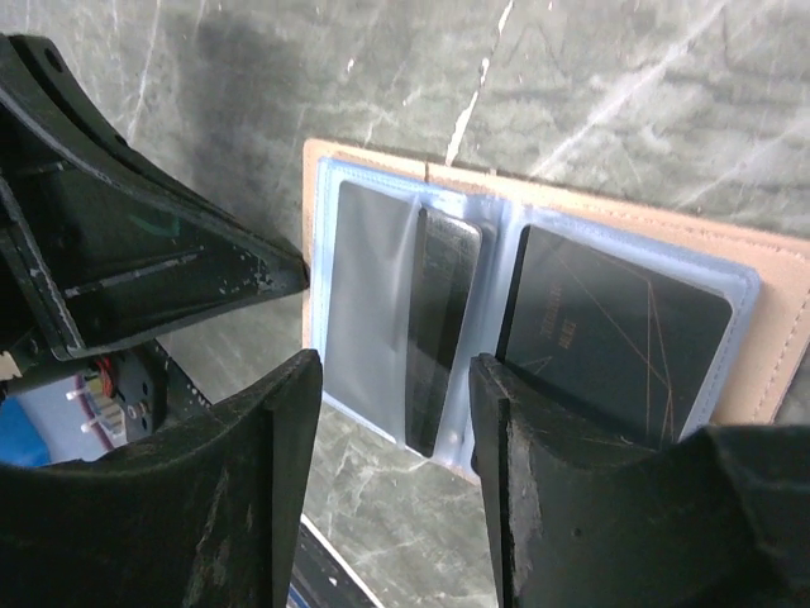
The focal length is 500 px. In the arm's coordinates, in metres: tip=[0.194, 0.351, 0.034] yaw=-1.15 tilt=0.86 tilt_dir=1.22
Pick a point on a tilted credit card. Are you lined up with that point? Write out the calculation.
Tilted credit card: at (441, 317)
Spot straight below the gripper: (430, 343)
Offset right in the picture ≈ 0.003 m
Offset up in the picture ≈ 0.010 m
Picture right, in the arm's axes = (cos(yaw), sin(yaw)) = (cos(-1.15), sin(-1.15)) = (0.408, -0.913)
Picture up, in the arm's axes = (-sin(yaw), cos(yaw)) = (0.913, 0.408)
Move = offset right * picture right + offset up * picture up = 0.003 * (0.408, -0.913) + 0.010 * (0.913, 0.408) = (0.010, 0.001) m
Goal = tip + move = (0.194, 0.351) + (0.010, 0.001) = (0.204, 0.352) m
Distance to move = sqrt(0.010^2 + 0.001^2) = 0.010 m
Lined up (within 0.02 m)? 0.010 < 0.02, so yes
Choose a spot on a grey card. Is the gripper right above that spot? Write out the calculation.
Grey card: at (370, 285)
Spot straight below the gripper: (430, 343)
Offset right in the picture ≈ -0.027 m
Offset up in the picture ≈ 0.014 m
Picture right, in the arm's axes = (cos(yaw), sin(yaw)) = (cos(-1.15), sin(-1.15)) = (0.408, -0.913)
Picture up, in the arm's axes = (-sin(yaw), cos(yaw)) = (0.913, 0.408)
Move = offset right * picture right + offset up * picture up = -0.027 * (0.408, -0.913) + 0.014 * (0.913, 0.408) = (0.002, 0.030) m
Goal = tip + move = (0.194, 0.351) + (0.002, 0.030) = (0.196, 0.381) m
Distance to move = sqrt(0.002^2 + 0.030^2) = 0.030 m
Lined up (within 0.02 m)? 0.030 >= 0.02, so no
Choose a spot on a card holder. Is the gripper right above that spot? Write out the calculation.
Card holder: at (778, 332)
Spot straight below the gripper: (430, 343)
Offset right in the picture ≈ 0.087 m
Offset up in the picture ≈ 0.023 m
Picture right, in the arm's axes = (cos(yaw), sin(yaw)) = (cos(-1.15), sin(-1.15)) = (0.408, -0.913)
Picture up, in the arm's axes = (-sin(yaw), cos(yaw)) = (0.913, 0.408)
Move = offset right * picture right + offset up * picture up = 0.087 * (0.408, -0.913) + 0.023 * (0.913, 0.408) = (0.056, -0.070) m
Goal = tip + move = (0.194, 0.351) + (0.056, -0.070) = (0.250, 0.281) m
Distance to move = sqrt(0.056^2 + (-0.070)^2) = 0.090 m
Lined up (within 0.02 m)? 0.090 >= 0.02, so no
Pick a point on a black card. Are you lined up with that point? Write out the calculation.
Black card: at (620, 336)
Spot straight below the gripper: (430, 343)
Offset right in the picture ≈ 0.057 m
Offset up in the picture ≈ 0.018 m
Picture right, in the arm's axes = (cos(yaw), sin(yaw)) = (cos(-1.15), sin(-1.15)) = (0.408, -0.913)
Picture up, in the arm's axes = (-sin(yaw), cos(yaw)) = (0.913, 0.408)
Move = offset right * picture right + offset up * picture up = 0.057 * (0.408, -0.913) + 0.018 * (0.913, 0.408) = (0.040, -0.045) m
Goal = tip + move = (0.194, 0.351) + (0.040, -0.045) = (0.234, 0.306) m
Distance to move = sqrt(0.040^2 + (-0.045)^2) = 0.060 m
Lined up (within 0.02 m)? 0.060 >= 0.02, so no
